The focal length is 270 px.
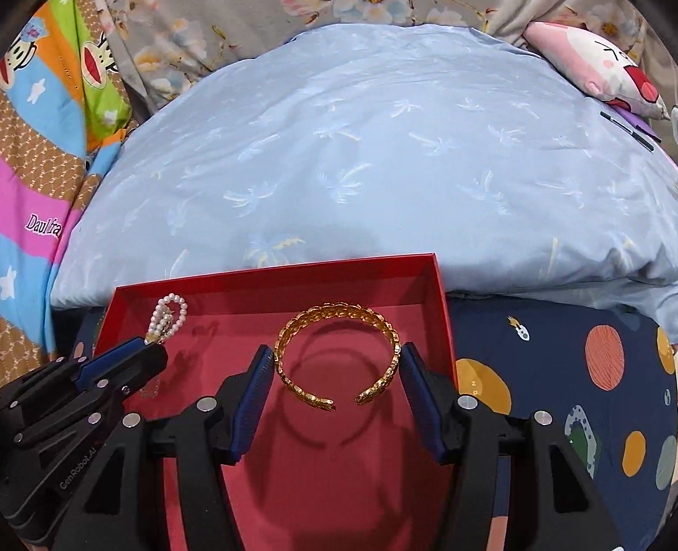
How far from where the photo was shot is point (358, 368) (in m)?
0.150

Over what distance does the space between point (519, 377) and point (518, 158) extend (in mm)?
182

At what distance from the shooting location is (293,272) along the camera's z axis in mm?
147

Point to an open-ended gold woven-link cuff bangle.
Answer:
(337, 352)

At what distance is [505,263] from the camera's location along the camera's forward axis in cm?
14.1

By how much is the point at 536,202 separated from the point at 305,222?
0.168m

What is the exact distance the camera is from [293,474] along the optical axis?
0.122m

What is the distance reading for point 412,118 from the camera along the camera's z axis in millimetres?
244

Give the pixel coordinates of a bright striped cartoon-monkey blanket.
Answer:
(24, 173)

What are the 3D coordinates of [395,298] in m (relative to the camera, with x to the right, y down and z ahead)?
(0.033, 0.013, 0.157)

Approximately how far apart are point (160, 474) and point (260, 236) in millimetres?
155

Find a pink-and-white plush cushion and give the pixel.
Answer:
(599, 62)

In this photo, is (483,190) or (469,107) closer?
(483,190)

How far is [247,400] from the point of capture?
7.7 cm

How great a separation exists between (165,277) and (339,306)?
143mm

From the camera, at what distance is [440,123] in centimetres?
23.2

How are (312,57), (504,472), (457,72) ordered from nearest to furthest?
(504,472)
(457,72)
(312,57)

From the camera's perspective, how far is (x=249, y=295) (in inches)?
6.49

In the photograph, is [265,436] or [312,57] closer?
[265,436]

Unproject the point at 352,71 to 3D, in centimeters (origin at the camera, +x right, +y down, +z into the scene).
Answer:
(2.4, -35.9, 37.9)
